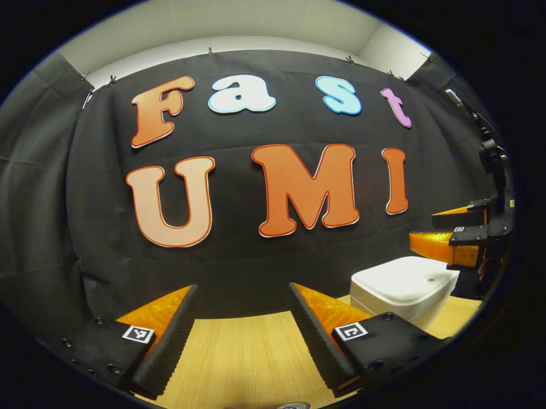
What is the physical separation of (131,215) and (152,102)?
518 mm

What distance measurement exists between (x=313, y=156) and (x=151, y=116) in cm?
61.5

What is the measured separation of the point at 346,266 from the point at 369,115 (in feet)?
2.211

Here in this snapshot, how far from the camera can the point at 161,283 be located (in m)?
0.480

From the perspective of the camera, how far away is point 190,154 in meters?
0.514

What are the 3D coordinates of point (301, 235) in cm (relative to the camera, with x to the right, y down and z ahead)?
(9.3, 11.0, 56.5)

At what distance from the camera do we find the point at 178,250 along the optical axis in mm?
498

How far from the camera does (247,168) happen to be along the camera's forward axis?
539 mm

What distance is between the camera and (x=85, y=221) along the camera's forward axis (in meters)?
0.357

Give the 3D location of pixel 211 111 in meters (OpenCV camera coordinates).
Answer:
(-0.197, -0.375, 0.533)

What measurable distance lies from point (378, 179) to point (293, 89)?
503 millimetres

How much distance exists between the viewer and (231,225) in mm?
528

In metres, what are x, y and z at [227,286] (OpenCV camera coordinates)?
(-0.137, 0.303, 0.521)

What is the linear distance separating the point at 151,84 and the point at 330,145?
807 mm

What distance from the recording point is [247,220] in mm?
536

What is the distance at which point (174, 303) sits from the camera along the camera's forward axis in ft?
0.310

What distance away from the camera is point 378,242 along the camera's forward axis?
23.13 inches

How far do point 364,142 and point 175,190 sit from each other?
2.259ft
